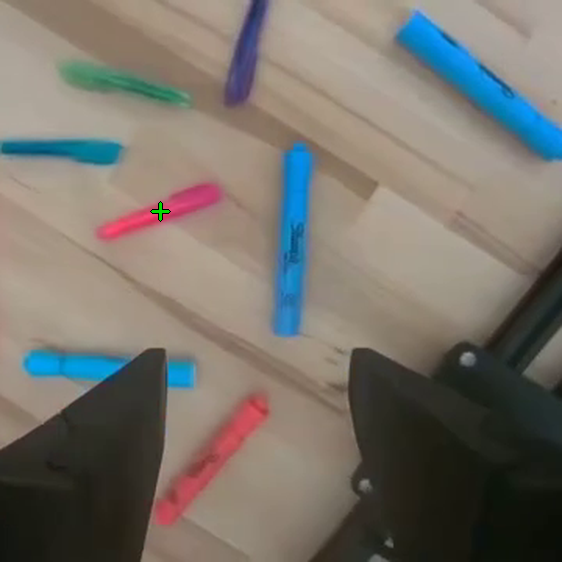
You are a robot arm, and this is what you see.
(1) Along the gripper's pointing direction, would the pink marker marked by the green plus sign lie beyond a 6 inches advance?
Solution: Yes.
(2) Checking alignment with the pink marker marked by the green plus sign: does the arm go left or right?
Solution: Left.
